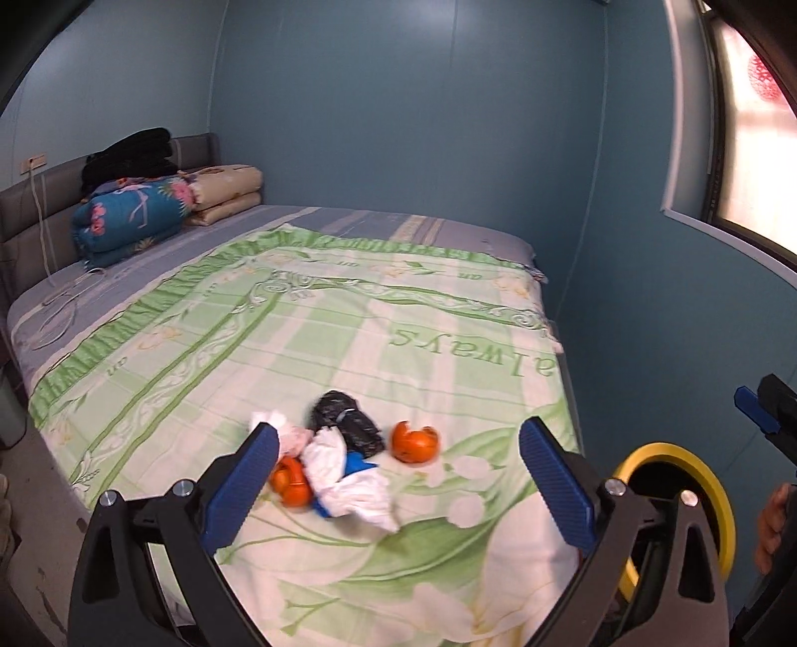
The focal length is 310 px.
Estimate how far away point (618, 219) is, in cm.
96.6
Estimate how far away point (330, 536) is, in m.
0.274
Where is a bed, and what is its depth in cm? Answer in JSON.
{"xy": [347, 324], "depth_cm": 63.3}
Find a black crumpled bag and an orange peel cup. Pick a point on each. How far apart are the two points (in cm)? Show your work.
Black crumpled bag: pixel (347, 422), depth ≈ 38.2 cm
Orange peel cup: pixel (415, 444), depth ≈ 36.2 cm
Offset in the image plane ≈ 8.8 cm
Depth offset = 38.2 - 36.2 = 2.0 cm
Total distance = √(offset in the image plane² + depth offset²) = √(8.8² + 2.0²) = 9.0 cm
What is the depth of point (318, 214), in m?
1.590
